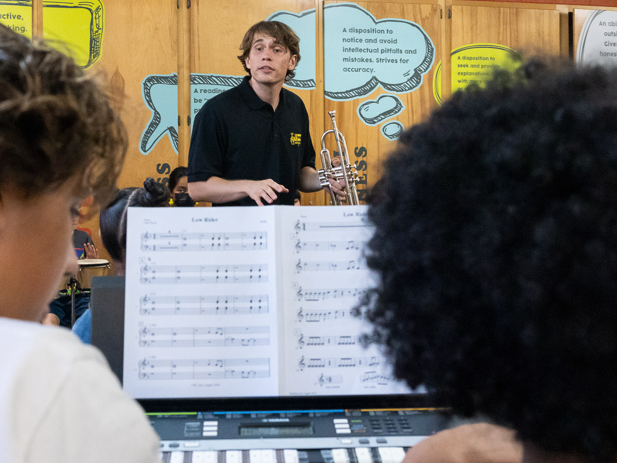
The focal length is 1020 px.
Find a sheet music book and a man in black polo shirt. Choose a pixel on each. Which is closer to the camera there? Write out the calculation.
Sheet music book: at (249, 303), depth ≈ 166.7 cm
Man in black polo shirt: at (256, 129), depth ≈ 371.8 cm
Compare the depths: 166.7 < 371.8
Closer: sheet music book
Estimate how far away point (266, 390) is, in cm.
164.4
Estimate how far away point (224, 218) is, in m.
1.691
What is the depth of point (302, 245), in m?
1.689
